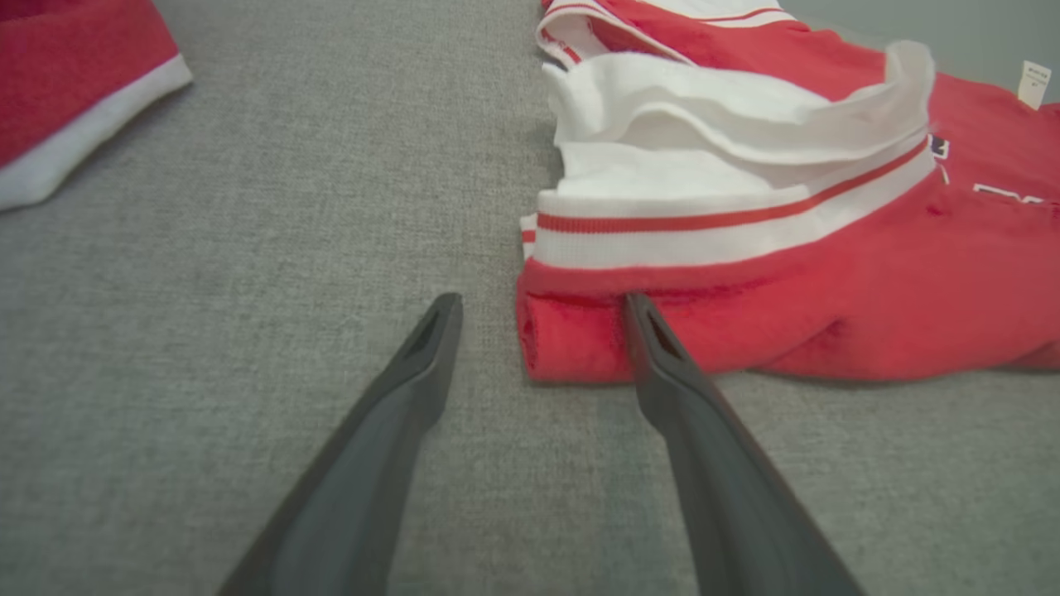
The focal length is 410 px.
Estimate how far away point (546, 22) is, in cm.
16.7
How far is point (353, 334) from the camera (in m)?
0.10
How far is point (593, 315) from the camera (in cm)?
10.4
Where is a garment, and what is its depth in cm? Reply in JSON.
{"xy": [752, 201], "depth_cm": 11.0}
